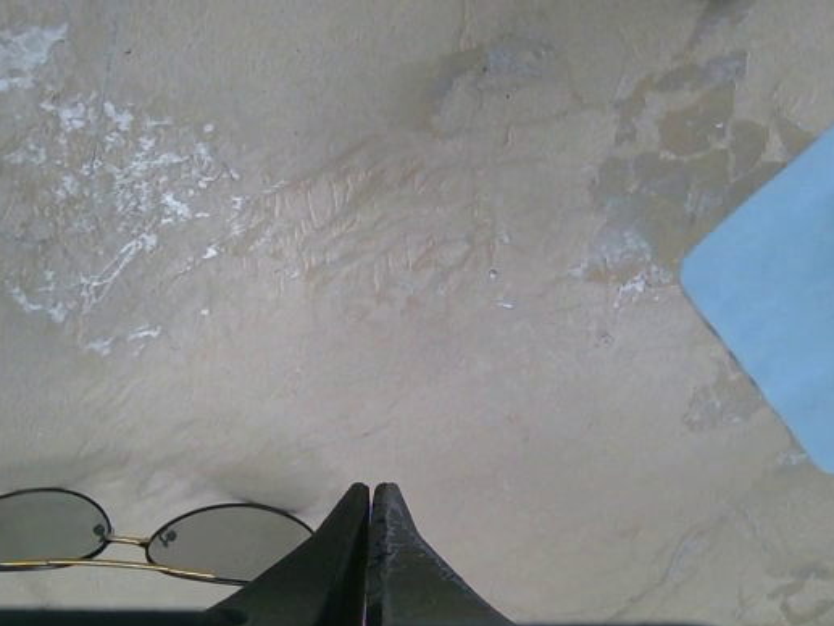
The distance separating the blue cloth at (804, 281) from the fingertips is 206 millimeters.
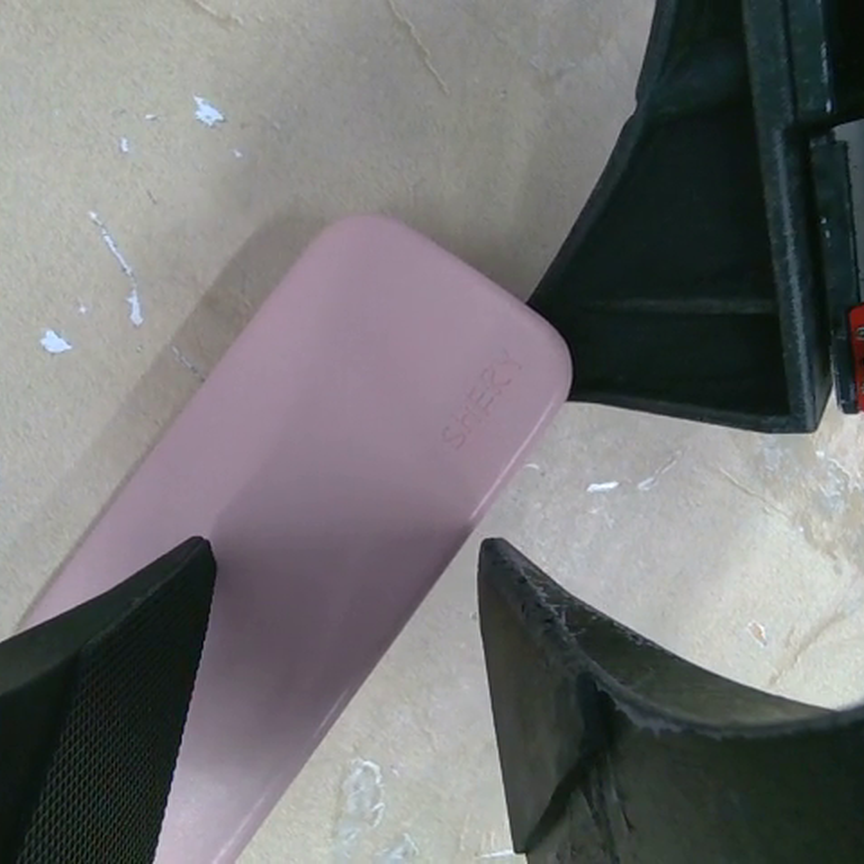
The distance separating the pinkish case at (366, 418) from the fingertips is 30 millimeters.
